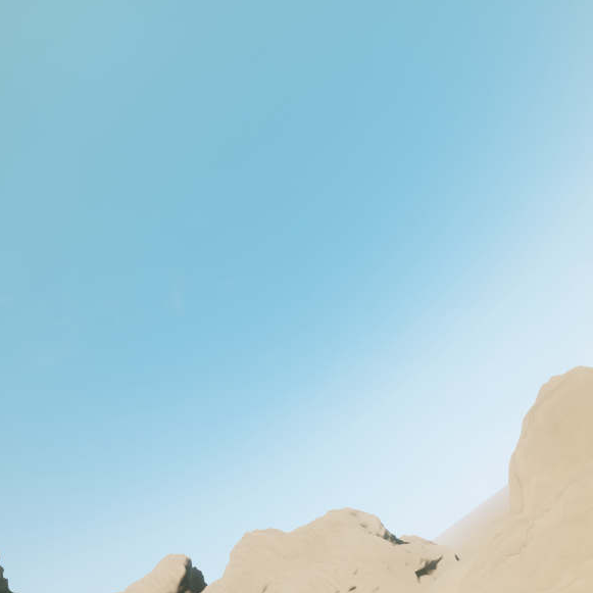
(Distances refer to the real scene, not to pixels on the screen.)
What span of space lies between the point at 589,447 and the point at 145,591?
309 ft

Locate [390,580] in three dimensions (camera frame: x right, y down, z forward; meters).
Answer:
(15.60, 46.44, 53.71)

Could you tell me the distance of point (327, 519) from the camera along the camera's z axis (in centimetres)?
6921

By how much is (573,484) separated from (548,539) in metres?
2.61

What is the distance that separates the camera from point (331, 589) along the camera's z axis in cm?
5475

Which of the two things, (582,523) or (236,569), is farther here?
(236,569)

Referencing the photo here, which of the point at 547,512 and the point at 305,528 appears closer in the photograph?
the point at 547,512

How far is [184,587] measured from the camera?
76625 millimetres

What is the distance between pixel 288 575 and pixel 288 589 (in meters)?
4.71

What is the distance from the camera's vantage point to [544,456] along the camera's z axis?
16.6 m

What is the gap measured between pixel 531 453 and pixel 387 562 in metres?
52.9

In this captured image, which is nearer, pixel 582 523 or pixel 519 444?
pixel 582 523

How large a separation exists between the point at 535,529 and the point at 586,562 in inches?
113

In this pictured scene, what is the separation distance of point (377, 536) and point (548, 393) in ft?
193

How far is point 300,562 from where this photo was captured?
6383 centimetres

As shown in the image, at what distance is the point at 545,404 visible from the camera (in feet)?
56.6

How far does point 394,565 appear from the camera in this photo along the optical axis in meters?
54.8

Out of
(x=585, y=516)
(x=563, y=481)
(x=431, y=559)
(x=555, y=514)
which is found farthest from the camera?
(x=431, y=559)

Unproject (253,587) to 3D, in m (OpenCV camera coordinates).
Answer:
(-7.99, 55.91, 64.07)

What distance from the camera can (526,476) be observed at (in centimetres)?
1721

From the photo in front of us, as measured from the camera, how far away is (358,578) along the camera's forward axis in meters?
55.7

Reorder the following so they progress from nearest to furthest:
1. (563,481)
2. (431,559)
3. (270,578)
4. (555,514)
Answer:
(555,514), (563,481), (431,559), (270,578)

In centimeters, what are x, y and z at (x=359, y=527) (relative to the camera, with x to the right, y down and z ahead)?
(1261, 4497, 6406)
